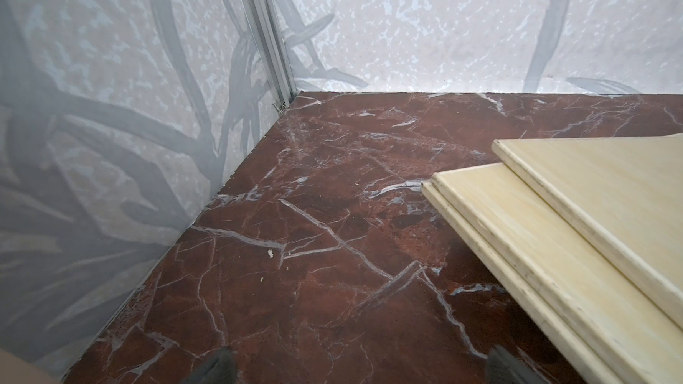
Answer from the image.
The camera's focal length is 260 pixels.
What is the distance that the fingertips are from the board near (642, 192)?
~186 mm
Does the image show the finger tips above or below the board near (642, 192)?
below
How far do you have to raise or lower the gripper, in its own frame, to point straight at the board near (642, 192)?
up by 30 mm
